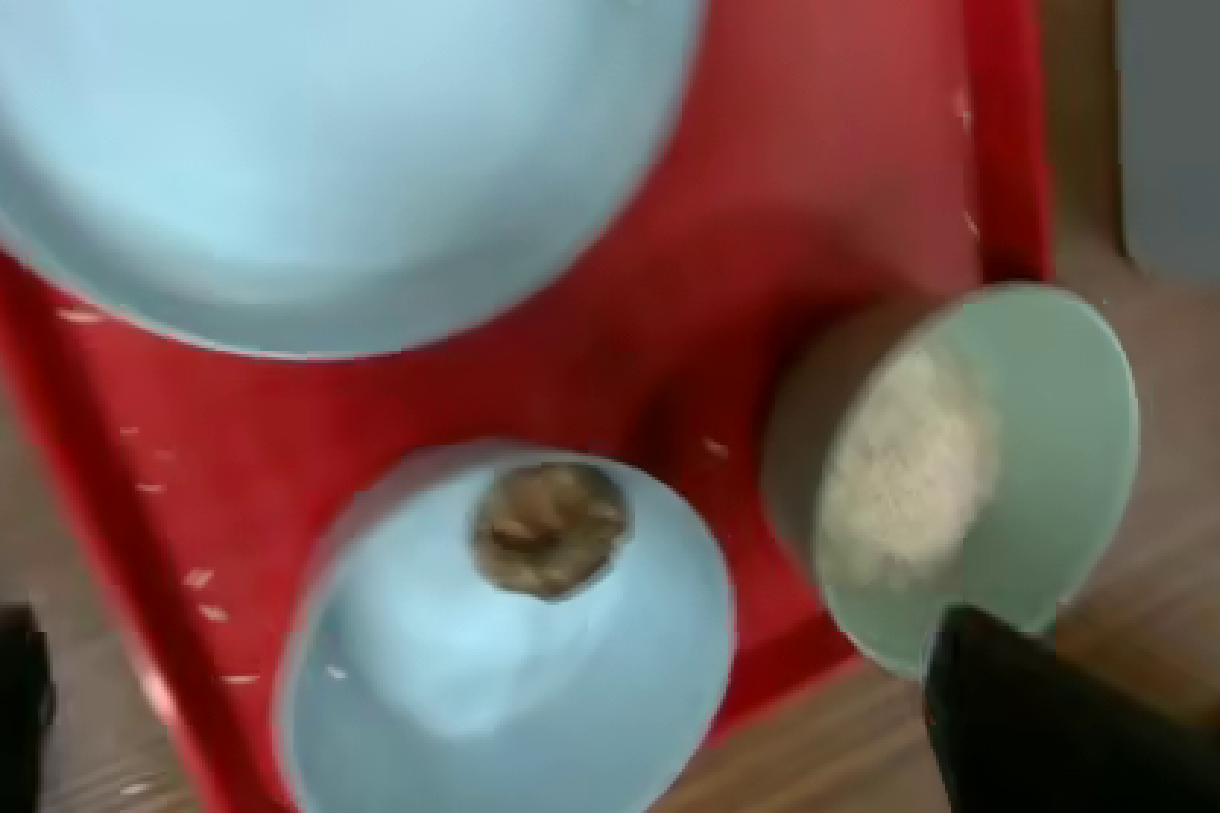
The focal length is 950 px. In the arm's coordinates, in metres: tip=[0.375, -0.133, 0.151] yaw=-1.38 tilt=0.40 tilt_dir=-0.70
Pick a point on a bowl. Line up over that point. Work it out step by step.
Bowl: at (1031, 340)
Going straight down, the gripper lands at: (305, 346)
Gap right in the image ≈ 0.222 m
Gap up in the image ≈ -0.011 m
Image right, in the arm's axes = (cos(yaw), sin(yaw)) = (cos(-1.38), sin(-1.38)) = (0.190, -0.982)
Image up, in the arm's axes = (-sin(yaw), cos(yaw)) = (0.982, 0.190)
Move = gap right × image right + gap up × image up = 0.222 × (0.190, -0.982) + (-0.011) × (0.982, 0.190) = (0.031, -0.220) m
Target = tip + move = (0.375, -0.133) + (0.031, -0.220) = (0.406, -0.353) m
Distance to move = √(0.031² + (-0.220)²) = 0.222 m
Lined up already (within 0.02 m)? 0.222 ≥ 0.02, so no
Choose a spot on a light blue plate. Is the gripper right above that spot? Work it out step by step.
Light blue plate: at (276, 24)
Going straight down, the gripper lands at: (305, 346)
Gap right in the image ≈ -0.003 m
Gap up in the image ≈ 0.074 m
Image right, in the arm's axes = (cos(yaw), sin(yaw)) = (cos(-1.38), sin(-1.38)) = (0.190, -0.982)
Image up, in the arm's axes = (-sin(yaw), cos(yaw)) = (0.982, 0.190)
Move = gap right × image right + gap up × image up = -0.003 × (0.190, -0.982) + 0.074 × (0.982, 0.190) = (0.072, 0.017) m
Target = tip + move = (0.375, -0.133) + (0.072, 0.017) = (0.447, -0.116) m
Distance to move = √(0.072² + 0.017²) = 0.074 m
Lined up (within 0.02 m)? 0.074 ≥ 0.02, so no
